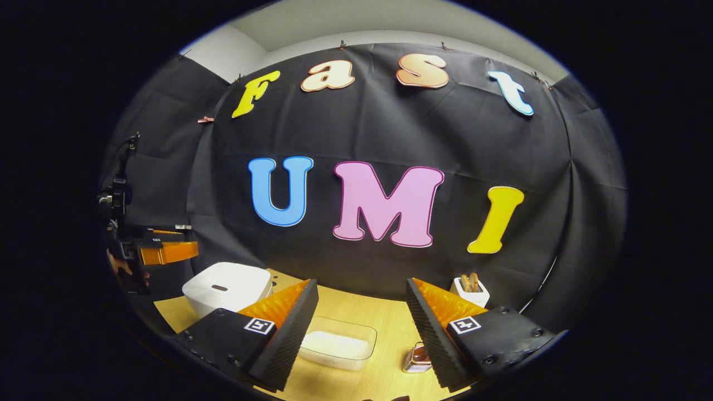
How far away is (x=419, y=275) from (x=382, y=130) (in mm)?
626

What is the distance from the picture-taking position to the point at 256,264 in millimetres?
833

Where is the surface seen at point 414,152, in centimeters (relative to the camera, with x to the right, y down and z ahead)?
(18.2, -19.4, 53.1)

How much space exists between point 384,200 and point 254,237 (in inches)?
25.37

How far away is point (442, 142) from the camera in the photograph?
506 mm

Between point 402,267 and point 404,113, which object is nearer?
point 404,113

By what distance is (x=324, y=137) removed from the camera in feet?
1.885

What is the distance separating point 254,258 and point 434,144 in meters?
1.039

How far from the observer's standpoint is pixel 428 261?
1.982ft

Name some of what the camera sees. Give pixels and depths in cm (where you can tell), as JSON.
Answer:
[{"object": "rice cooker", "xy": [226, 287], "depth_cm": 36.1}, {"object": "toaster", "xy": [470, 289], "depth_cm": 50.8}, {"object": "holder", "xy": [417, 358]}]

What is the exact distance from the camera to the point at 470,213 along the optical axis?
0.523m

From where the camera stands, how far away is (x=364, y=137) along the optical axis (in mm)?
550

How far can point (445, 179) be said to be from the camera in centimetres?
52.5

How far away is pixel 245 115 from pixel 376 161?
2.182 feet

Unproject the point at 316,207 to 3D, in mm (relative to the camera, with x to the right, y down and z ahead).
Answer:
(-150, 5, 634)

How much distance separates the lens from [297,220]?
0.658 metres

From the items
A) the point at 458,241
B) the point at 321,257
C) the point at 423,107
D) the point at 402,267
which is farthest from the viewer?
the point at 321,257

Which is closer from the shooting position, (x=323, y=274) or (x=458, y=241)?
(x=458, y=241)
